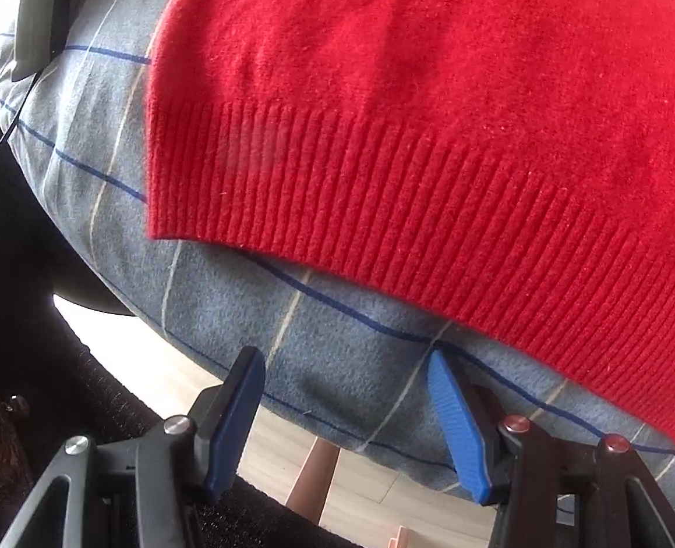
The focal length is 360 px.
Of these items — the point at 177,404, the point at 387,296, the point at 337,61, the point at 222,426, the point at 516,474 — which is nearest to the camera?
the point at 516,474

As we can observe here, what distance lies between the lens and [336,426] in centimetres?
16.1

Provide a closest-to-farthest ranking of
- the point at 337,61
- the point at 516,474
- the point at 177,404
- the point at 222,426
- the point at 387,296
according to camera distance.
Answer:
the point at 516,474, the point at 222,426, the point at 337,61, the point at 387,296, the point at 177,404

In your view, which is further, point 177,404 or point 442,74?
point 177,404

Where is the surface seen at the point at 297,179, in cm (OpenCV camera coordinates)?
(-1.4, -3.3, 12.0)

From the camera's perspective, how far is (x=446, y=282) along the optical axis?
0.120 metres

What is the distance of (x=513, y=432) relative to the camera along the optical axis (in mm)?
73

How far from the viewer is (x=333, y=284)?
0.455 feet

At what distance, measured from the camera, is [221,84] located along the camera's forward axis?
11.5cm

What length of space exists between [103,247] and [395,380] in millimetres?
165

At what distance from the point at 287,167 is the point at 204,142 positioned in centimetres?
3.6

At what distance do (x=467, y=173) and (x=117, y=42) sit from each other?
0.184 m

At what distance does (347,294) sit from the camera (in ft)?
0.451

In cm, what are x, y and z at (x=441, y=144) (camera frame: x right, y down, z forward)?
(3.3, -4.1, 10.5)

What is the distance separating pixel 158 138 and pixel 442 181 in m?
0.109

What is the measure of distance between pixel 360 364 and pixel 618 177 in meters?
0.123

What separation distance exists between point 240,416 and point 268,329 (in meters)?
0.054

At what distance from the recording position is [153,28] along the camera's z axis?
127mm

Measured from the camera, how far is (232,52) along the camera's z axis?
11.0 centimetres

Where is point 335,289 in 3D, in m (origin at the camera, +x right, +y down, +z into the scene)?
(-0.001, 0.006, 0.139)

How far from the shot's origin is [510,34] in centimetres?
8.9

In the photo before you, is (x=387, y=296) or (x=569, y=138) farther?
(x=387, y=296)

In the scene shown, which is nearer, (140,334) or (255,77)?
(255,77)
